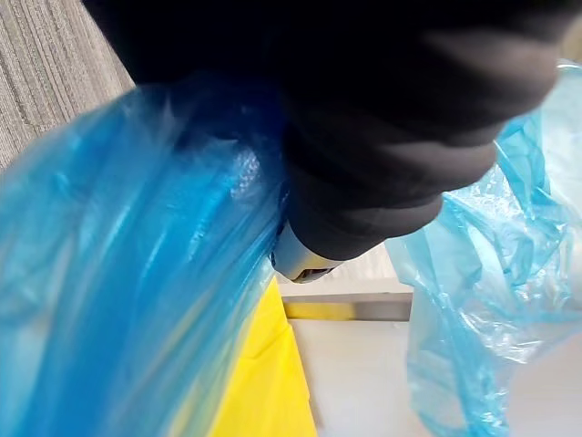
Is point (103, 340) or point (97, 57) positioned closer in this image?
point (103, 340)

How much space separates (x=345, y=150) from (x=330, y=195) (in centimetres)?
1.7

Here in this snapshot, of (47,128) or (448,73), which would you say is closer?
(448,73)

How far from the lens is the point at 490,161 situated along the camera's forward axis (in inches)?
2.82

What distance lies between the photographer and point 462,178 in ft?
0.230

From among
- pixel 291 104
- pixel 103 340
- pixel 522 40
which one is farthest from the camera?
pixel 103 340

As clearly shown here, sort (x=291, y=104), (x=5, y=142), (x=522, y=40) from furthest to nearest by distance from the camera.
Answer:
(x=5, y=142) > (x=291, y=104) > (x=522, y=40)

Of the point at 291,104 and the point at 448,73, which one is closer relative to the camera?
the point at 448,73

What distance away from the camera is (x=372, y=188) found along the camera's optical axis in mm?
75

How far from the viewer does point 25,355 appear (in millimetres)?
115

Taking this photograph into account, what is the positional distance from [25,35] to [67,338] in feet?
2.217

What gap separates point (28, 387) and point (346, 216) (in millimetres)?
145

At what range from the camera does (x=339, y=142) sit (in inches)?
2.75

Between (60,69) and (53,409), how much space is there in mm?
677

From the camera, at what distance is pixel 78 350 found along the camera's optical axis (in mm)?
118

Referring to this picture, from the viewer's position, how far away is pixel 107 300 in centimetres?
12.1

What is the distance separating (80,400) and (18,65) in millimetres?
655

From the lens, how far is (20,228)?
0.433ft

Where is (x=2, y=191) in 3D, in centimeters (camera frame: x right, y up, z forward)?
(-14.4, 1.4, 13.9)

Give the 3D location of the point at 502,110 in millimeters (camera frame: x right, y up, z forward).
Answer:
(44, 22, 56)

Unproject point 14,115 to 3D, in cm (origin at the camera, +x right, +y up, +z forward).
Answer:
(-47.9, 17.8, 48.7)

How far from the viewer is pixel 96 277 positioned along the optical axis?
0.121 m

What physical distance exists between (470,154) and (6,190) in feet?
0.647
